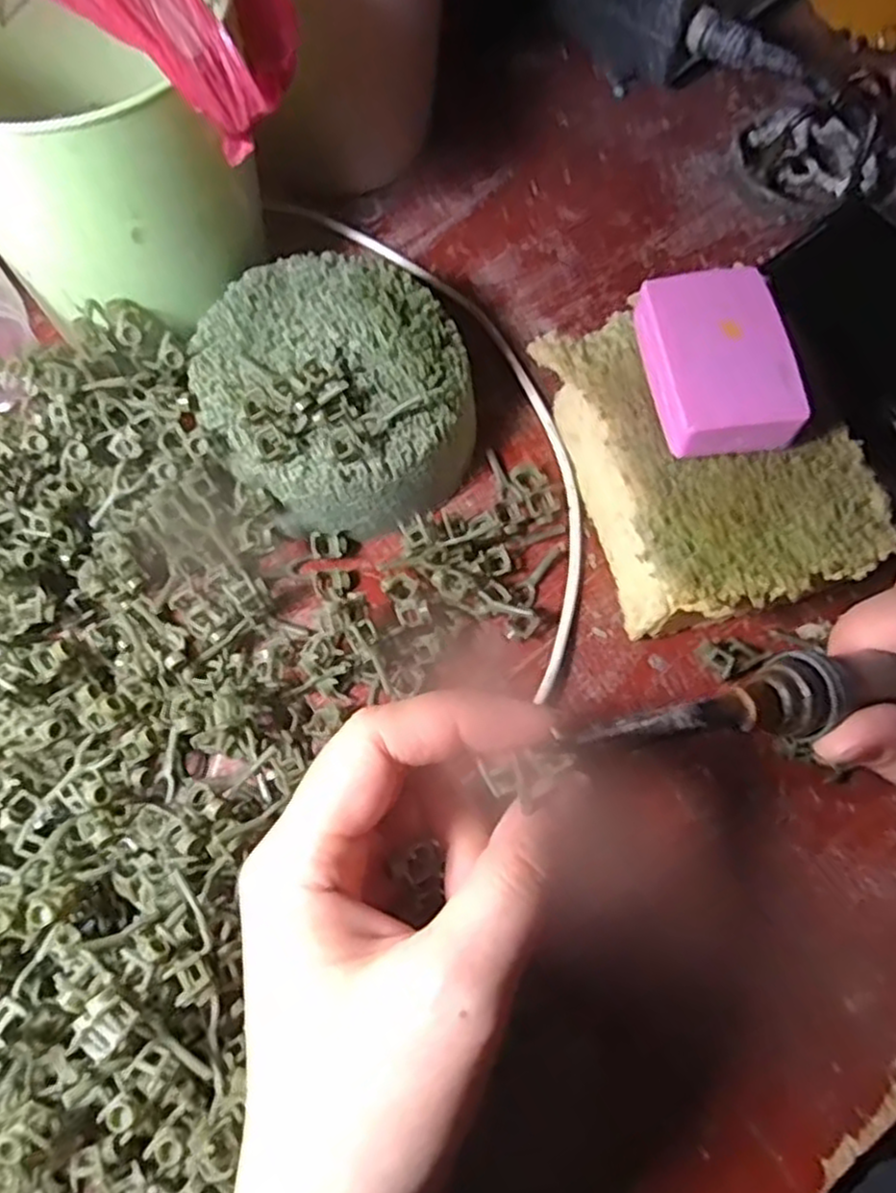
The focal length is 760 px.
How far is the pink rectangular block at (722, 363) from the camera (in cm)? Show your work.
Opposite edges: (696, 272), (744, 454)
Physical size ≈ 6.6 cm
Size in pixels = √((744 - 696)² + (454 - 272)²) = 188 px
Depth = focal length · physical size / size in pixels = 760 · 6.6 / 188 = 26.7 cm
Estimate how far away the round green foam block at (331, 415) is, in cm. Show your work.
Opposite edges: (331, 251), (331, 535)
Physical size ≈ 10.9 cm
Size in pixels = 535 - 251 = 284 px
Depth = focal length · physical size / size in pixels = 760 · 10.9 / 284 = 29.2 cm
